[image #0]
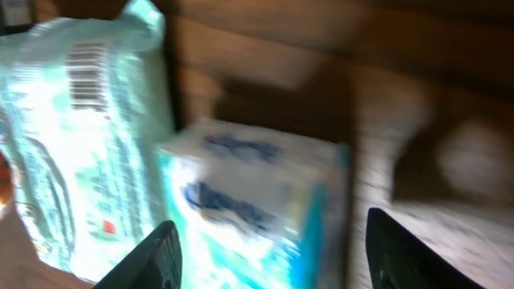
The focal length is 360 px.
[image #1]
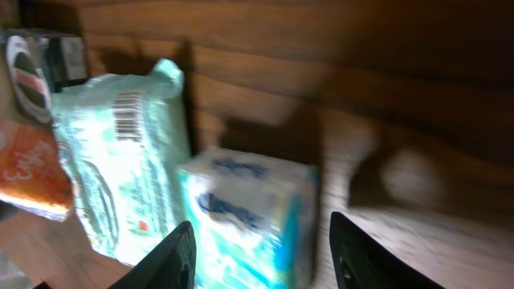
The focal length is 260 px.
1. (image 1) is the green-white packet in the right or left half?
left
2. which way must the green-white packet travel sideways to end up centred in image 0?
right
